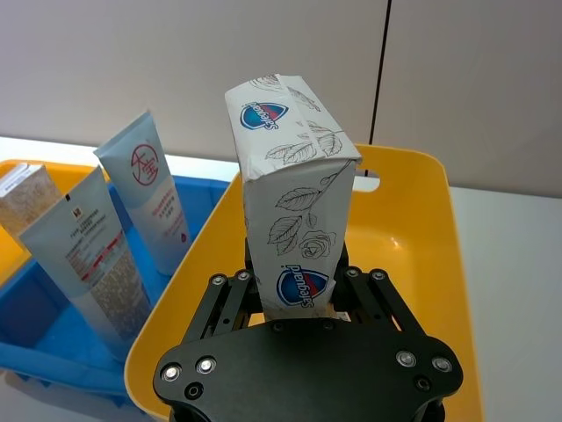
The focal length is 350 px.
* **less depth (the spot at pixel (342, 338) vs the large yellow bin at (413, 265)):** The spot at pixel (342, 338).
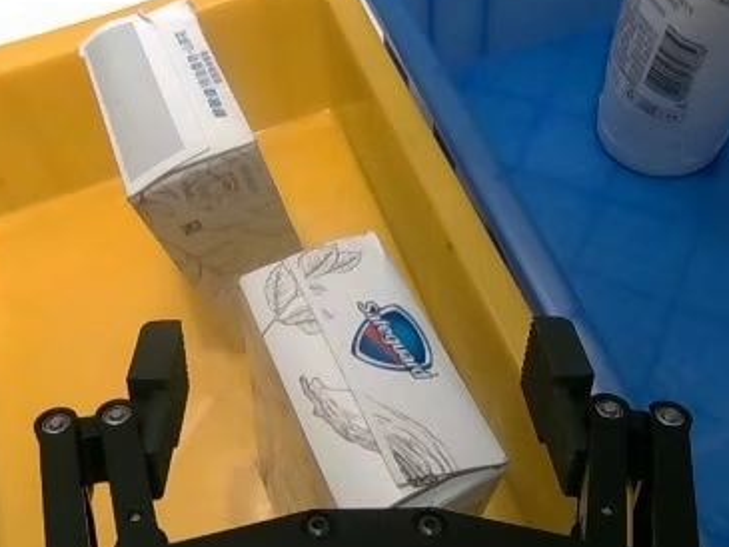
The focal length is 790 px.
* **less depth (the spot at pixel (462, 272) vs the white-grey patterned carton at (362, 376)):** The white-grey patterned carton at (362, 376).
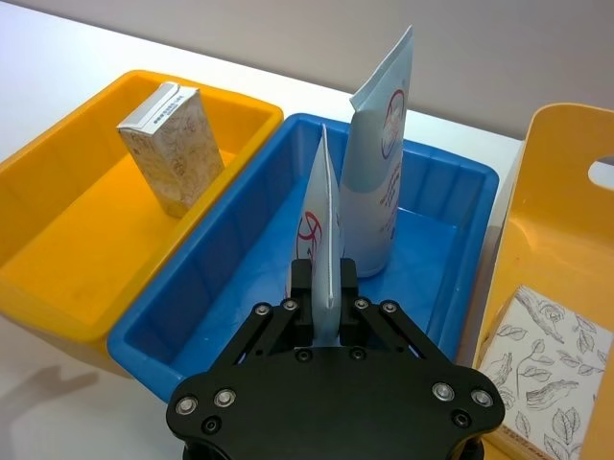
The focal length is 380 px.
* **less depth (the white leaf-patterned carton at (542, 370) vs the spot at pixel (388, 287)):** The white leaf-patterned carton at (542, 370).
